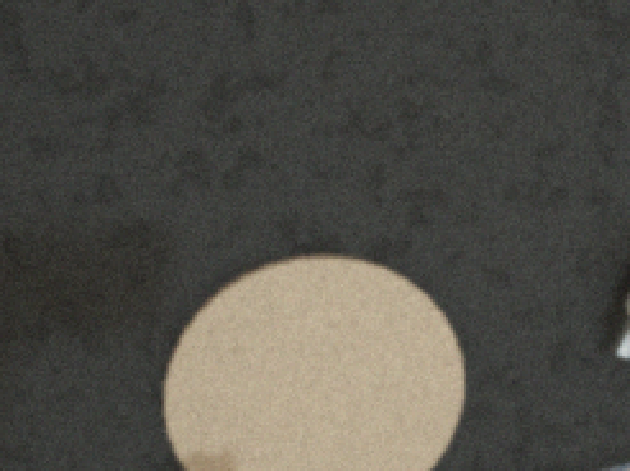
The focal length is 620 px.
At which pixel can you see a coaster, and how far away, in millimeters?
(313,390), 193 millimeters

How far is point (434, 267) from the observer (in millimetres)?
194

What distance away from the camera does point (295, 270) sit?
0.602 feet

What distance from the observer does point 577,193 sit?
19.6 cm

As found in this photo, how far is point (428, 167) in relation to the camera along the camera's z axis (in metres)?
0.19

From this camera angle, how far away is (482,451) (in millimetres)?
214
